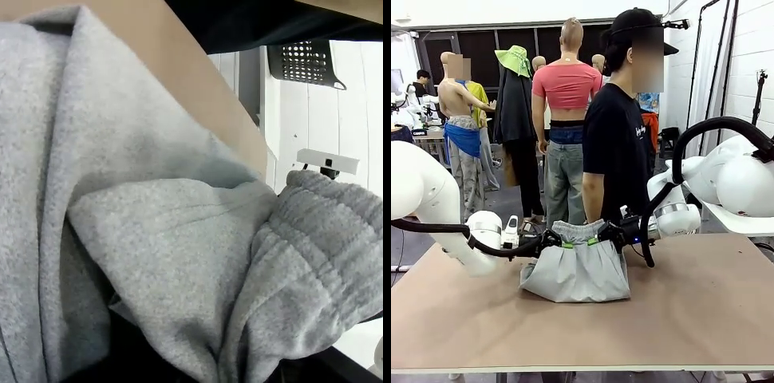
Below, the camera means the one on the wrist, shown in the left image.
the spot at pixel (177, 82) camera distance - 20.3cm
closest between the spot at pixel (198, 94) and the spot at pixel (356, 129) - the spot at pixel (198, 94)
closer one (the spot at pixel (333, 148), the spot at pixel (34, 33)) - the spot at pixel (34, 33)
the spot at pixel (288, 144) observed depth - 160.6cm
